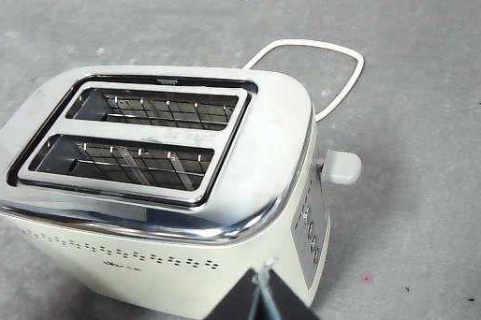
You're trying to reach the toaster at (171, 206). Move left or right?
left
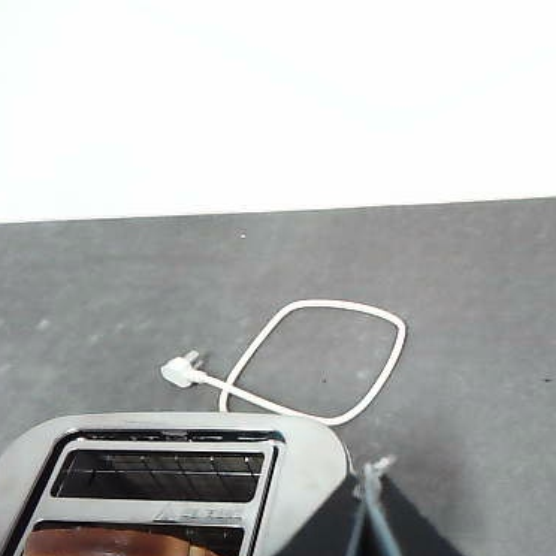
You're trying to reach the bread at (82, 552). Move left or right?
left
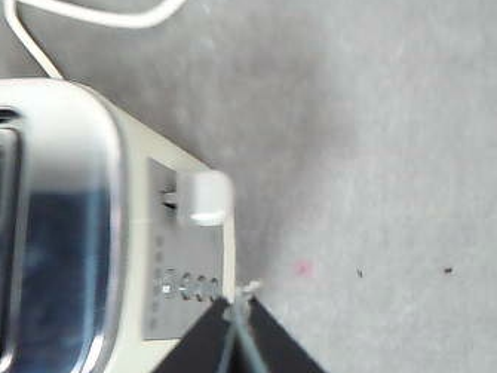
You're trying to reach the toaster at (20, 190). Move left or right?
left
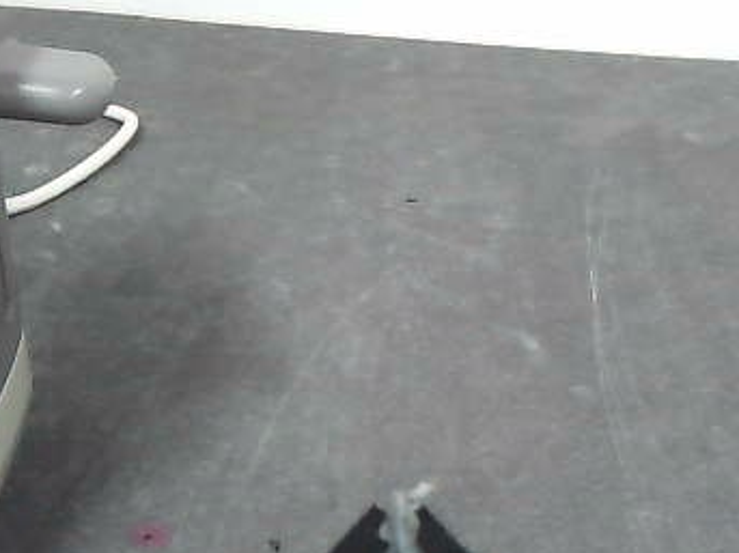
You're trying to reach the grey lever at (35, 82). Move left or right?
left
